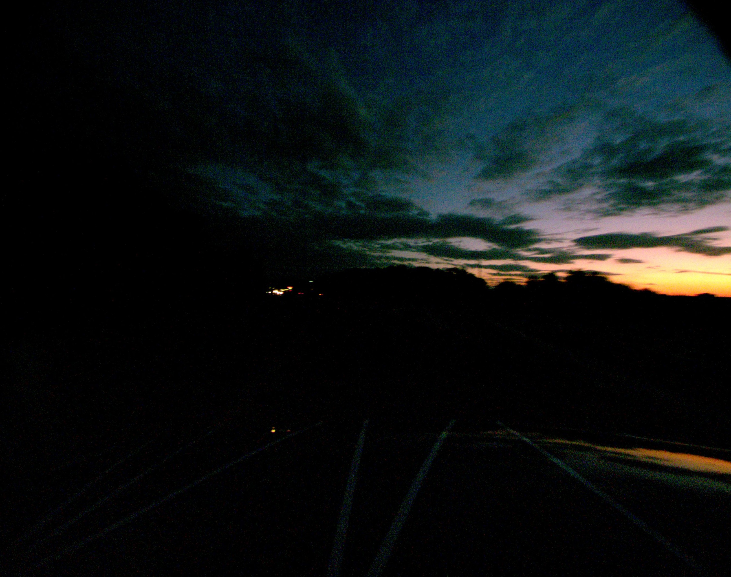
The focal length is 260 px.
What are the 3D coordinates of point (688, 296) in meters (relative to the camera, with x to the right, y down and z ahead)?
(91.86, 1.51, 73.28)

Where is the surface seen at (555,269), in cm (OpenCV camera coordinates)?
(4826, -560, 6564)

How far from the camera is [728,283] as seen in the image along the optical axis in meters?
69.0

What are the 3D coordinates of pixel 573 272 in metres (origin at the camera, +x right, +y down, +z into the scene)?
(48.79, -4.43, 60.73)

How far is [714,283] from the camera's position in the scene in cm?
7109

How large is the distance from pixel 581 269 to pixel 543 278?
7.43 m

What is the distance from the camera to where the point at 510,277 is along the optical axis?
69.8 metres

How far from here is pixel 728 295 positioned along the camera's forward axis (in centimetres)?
6911

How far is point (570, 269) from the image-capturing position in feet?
200

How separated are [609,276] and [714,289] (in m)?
35.7

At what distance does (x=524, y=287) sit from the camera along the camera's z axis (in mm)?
64852

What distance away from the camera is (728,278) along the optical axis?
69.2 metres

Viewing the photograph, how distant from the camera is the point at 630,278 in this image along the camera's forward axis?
213ft

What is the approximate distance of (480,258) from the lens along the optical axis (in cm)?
5647
